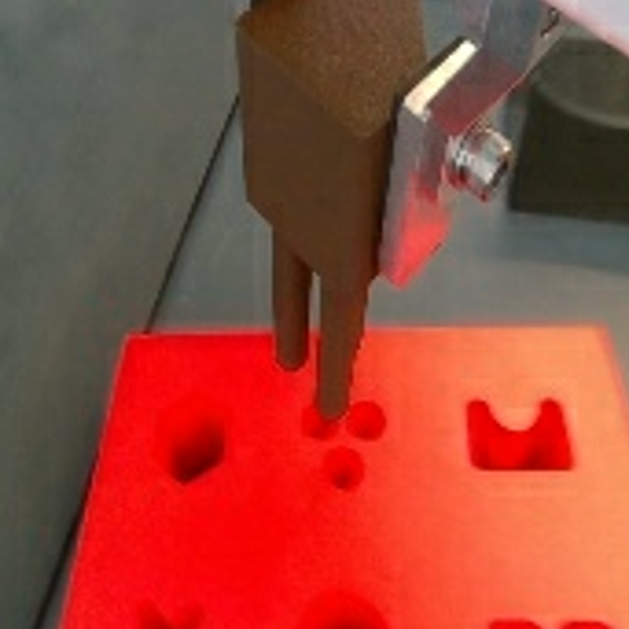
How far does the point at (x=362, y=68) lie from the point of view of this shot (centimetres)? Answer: around 11.9 centimetres
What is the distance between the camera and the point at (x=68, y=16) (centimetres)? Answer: around 35.1 centimetres
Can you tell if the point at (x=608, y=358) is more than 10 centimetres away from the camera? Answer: yep
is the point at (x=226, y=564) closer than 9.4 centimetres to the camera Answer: nope
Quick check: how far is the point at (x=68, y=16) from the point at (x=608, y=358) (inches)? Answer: around 13.3 inches
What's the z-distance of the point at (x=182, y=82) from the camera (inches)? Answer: around 16.0 inches
